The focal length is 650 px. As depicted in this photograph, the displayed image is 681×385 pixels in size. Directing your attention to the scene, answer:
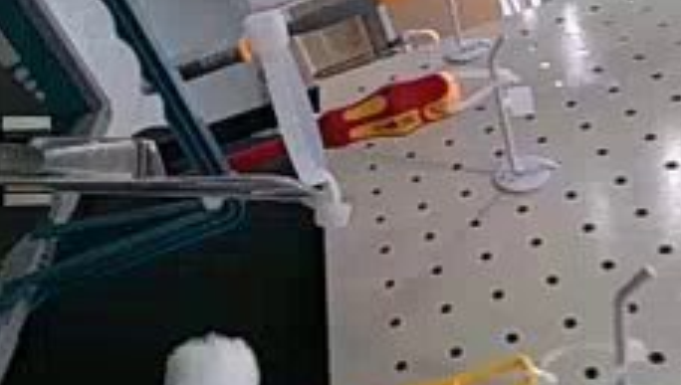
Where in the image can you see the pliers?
(126,171)

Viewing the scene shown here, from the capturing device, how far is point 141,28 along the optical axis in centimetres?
23.5

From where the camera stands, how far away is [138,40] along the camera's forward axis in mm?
236

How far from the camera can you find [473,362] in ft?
1.077

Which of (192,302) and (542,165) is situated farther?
(192,302)

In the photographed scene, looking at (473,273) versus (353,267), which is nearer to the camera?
(473,273)

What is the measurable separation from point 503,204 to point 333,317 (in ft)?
0.410

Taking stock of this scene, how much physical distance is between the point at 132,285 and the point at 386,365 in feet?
0.753

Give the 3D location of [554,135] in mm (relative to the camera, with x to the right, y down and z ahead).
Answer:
(141, -38, 432)

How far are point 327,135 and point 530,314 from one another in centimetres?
14.7

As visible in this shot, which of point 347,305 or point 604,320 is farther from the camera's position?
point 347,305

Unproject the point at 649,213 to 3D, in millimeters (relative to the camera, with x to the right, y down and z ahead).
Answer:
(168, 11, 360)

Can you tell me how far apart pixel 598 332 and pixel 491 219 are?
3.92 inches

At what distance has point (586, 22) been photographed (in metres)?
0.518

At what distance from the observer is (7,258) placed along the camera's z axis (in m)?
0.319

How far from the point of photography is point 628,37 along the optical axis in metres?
0.486

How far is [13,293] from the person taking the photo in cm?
29.9

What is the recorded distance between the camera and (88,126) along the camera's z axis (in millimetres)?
403
